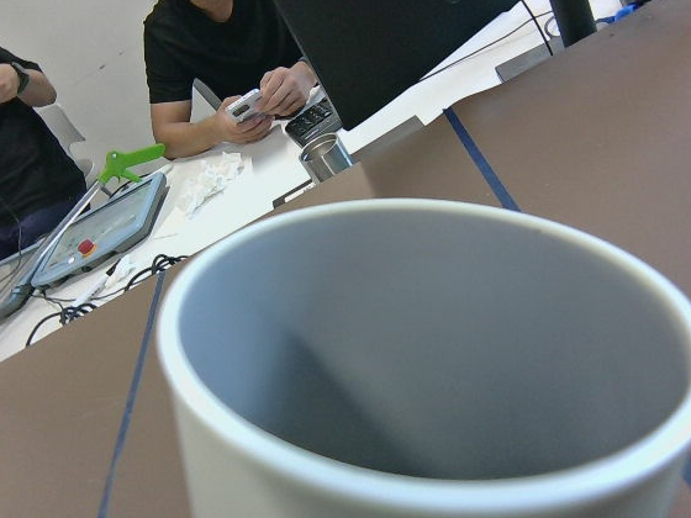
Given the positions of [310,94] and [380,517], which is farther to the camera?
[310,94]

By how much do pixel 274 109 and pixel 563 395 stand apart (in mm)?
1024

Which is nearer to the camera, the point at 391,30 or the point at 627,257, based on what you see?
the point at 627,257

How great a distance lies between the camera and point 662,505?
0.320 ft

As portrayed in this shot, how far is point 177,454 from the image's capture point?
0.467m

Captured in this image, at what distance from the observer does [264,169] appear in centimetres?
103.9

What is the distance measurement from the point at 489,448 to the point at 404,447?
0.021 metres

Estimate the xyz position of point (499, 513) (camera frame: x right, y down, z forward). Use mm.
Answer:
(17, 28, 62)

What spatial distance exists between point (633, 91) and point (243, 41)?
3.422 ft

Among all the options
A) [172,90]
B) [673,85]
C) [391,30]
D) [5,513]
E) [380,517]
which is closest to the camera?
[380,517]

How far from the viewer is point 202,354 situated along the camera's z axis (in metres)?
0.097

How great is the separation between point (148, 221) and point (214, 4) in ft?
1.751

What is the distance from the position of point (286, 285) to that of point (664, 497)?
0.077 metres

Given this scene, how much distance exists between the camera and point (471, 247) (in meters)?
0.119

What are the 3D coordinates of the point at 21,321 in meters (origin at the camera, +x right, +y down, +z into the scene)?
(-0.626, 0.120, 1.102)

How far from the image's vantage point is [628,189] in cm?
42.8

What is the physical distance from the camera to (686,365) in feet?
0.310

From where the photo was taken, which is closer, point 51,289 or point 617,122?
point 617,122

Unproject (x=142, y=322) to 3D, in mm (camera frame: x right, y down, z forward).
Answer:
(-232, 73, 654)

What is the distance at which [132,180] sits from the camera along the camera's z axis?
1265mm

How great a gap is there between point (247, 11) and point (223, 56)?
116 mm

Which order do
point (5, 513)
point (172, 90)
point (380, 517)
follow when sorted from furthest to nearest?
point (172, 90) > point (5, 513) > point (380, 517)

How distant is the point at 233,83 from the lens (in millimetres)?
1392
